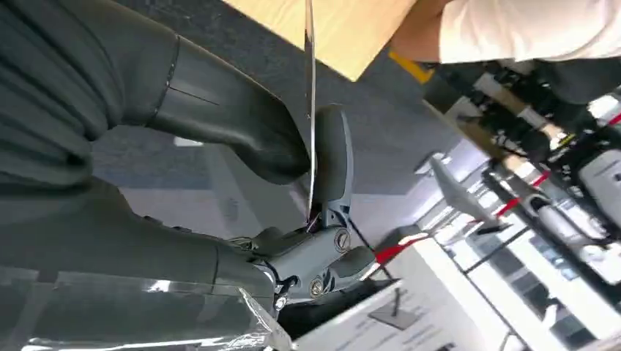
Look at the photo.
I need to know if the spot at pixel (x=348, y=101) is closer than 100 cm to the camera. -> Nope.
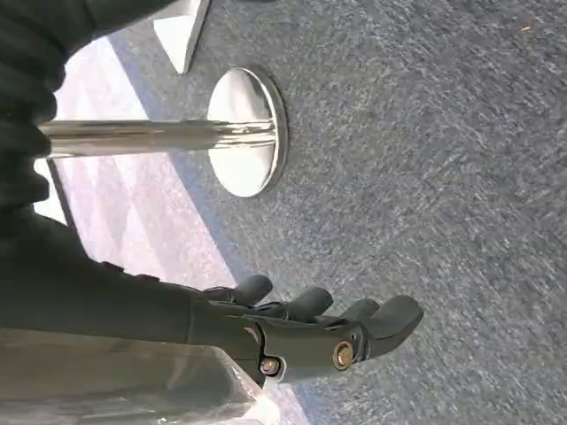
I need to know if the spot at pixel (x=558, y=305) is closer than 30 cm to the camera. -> Nope.
